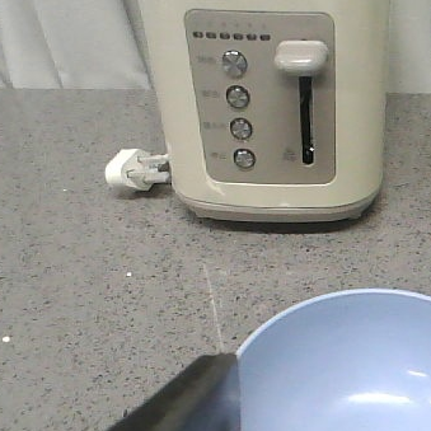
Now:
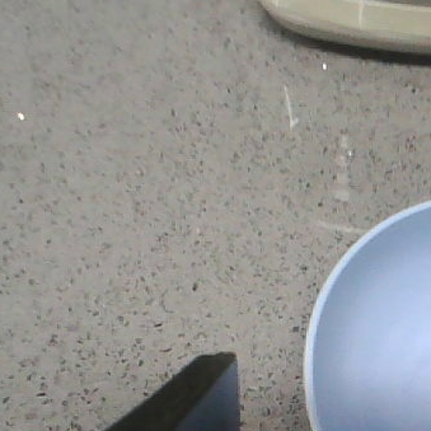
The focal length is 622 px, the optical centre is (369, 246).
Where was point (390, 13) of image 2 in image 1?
[281, 193]
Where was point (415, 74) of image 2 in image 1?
[308, 239]
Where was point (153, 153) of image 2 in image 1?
[90, 317]
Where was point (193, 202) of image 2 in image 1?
[125, 349]
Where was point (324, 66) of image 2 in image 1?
[235, 241]
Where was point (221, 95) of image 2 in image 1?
[150, 270]
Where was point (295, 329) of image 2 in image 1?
out of view
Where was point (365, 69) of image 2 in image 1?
[268, 240]
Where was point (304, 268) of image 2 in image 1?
hidden
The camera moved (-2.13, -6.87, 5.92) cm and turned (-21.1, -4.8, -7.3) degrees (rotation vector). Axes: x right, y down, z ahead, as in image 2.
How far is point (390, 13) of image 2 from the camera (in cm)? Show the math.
In image 1: (281, 193)
Lens distortion: small
With the camera's turn undone = (281, 193) rotated by (21.1, 4.8, 7.3) degrees = (351, -64)
Parallax in y = -64 − 13 = -77 px
Pixels from centre = -64 − 246 = -310 px
Depth = (focal length × move down − pixels from centre × move ahead) ÷ parallax = (622 × (-6.87) − (-310) × 5.92) ÷ (-77) = (-4273.14 − (-1835.2)) ÷ (-77) = -2437.94 ÷ (-77) = 31.7 cm
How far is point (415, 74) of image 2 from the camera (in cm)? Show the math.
In image 1: (308, 239)
Lens distortion: small
With the camera's turn undone = (308, 239) rotated by (21.1, 4.8, 7.3) degrees = (375, -6)
Parallax in y = -6 − 74 = -80 px
Pixels from centre = -6 − 246 = -252 px
Depth = (focal length × move down − pixels from centre × move ahead) ÷ parallax = (622 × (-6.87) − (-252) × 5.92) ÷ (-80) = (-4273.14 − (-1491.84)) ÷ (-80) = -2781.3 ÷ (-80) = 34.8 cm
